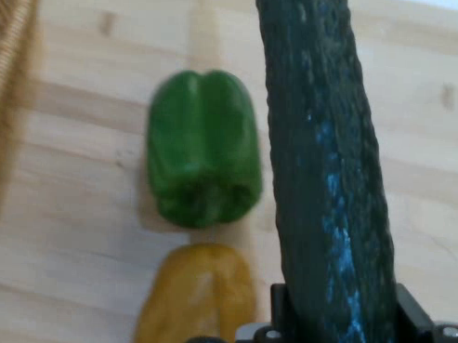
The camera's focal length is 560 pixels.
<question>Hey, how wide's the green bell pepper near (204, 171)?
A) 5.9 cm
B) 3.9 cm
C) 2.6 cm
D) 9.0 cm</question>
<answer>A)</answer>
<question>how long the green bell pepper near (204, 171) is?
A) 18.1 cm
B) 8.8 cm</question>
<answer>B)</answer>
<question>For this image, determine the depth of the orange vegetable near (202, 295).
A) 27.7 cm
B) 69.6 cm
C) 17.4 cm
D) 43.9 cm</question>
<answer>A)</answer>
